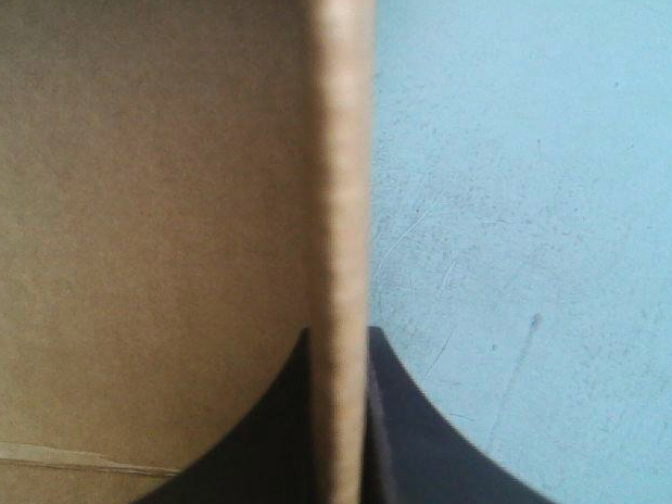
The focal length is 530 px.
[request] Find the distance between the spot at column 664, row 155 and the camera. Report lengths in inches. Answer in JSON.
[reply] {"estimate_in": 17.2}
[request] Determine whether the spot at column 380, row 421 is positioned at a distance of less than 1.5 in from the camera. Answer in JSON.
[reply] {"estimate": false}
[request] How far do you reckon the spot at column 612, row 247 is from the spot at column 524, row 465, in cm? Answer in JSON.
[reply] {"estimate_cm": 17.7}
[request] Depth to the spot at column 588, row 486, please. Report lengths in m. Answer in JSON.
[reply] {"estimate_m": 0.380}
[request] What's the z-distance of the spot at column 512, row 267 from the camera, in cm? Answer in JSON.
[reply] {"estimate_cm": 41.2}
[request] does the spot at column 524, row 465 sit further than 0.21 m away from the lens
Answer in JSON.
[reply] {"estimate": true}
